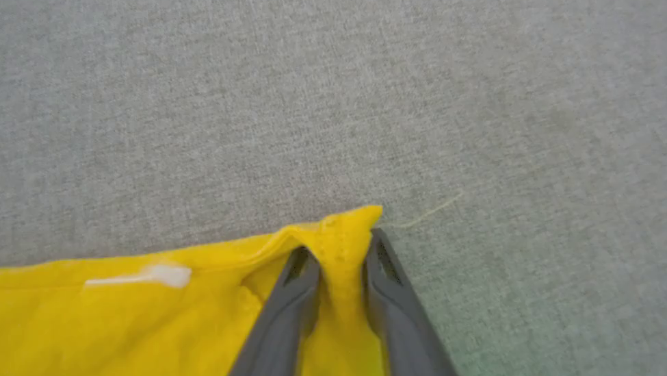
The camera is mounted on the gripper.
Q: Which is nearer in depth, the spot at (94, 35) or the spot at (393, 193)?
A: That would be the spot at (393, 193).
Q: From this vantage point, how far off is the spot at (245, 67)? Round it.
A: Close to 0.12m.
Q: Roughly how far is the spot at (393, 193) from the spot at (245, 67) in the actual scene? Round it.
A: ~0.07m
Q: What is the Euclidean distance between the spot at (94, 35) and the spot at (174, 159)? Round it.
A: Roughly 0.07m.
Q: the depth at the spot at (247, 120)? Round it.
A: Somewhere near 0.11m.
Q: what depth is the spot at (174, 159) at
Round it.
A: Around 0.11m.
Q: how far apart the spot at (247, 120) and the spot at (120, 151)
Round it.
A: I'd say 0.04m.
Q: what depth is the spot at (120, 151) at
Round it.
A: Depth: 0.11m.
